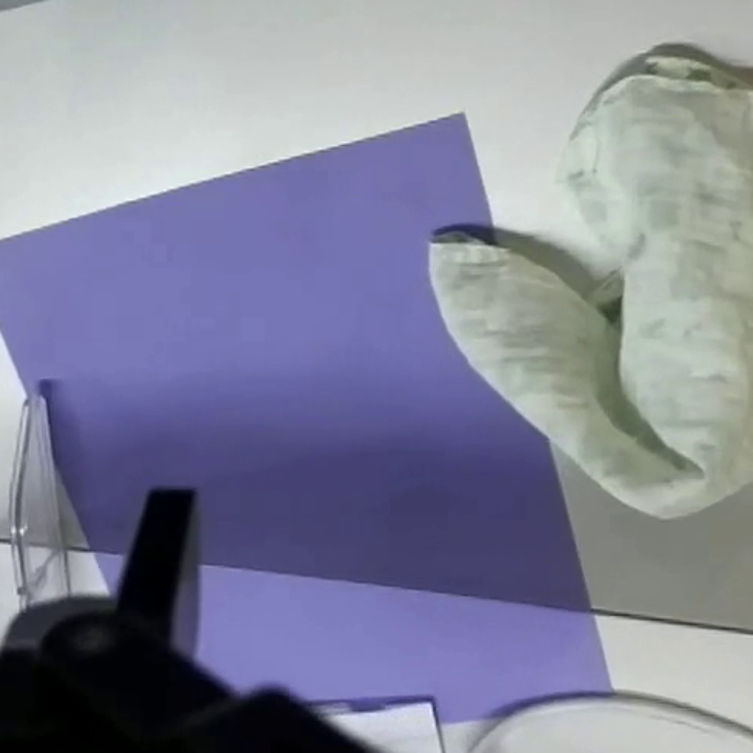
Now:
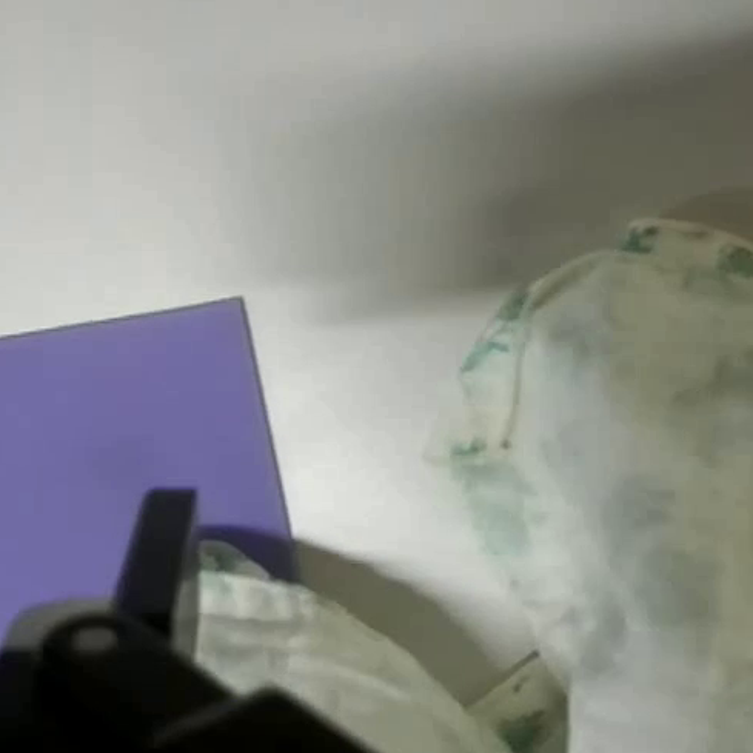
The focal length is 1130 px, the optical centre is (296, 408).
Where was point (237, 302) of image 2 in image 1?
[461, 115]
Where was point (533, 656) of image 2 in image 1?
[614, 272]
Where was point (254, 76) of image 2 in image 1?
[465, 5]
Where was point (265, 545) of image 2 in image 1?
[481, 231]
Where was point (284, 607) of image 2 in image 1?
[494, 256]
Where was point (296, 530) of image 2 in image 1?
[495, 223]
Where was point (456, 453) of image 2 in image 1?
[570, 177]
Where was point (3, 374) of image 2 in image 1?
[350, 162]
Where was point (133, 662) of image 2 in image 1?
on the gripper
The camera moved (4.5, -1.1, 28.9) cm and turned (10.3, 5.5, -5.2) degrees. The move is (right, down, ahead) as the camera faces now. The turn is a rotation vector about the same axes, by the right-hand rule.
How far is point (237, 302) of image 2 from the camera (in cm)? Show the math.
Same point in image 1: (461, 115)
Lens distortion: small
With the camera's turn undone = (461, 115) rotated by (-10.3, -5.5, 5.2) degrees = (364, 337)
Disparity in x = 364 - 237 = 127 px
Pixels from centre = 364 - 296 = 68 px
Depth = (focal length · move right - pixels from centre · move ahead) / disparity = (1130 · 4.5 - 68 · 28.9) / 127 = (5085 - 1965.2) / 127 = 3119.8 / 127 = 24.6 cm
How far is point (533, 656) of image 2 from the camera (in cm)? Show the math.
Same point in image 1: (614, 272)
Lens distortion: small
With the camera's turn undone = (614, 272) rotated by (-10.3, -5.5, 5.2) degrees = (500, 500)
Disparity in y = 500 - 656 = -156 px
Pixels from centre = 500 - 408 = 92 px
Depth = (focal length · move down - pixels from centre · move ahead) / disparity = (1130 · (-1.1) - 92 · 28.9) / (-156) = (-1243 - 2658.8) / (-156) = -3901.8 / (-156) = 25.0 cm
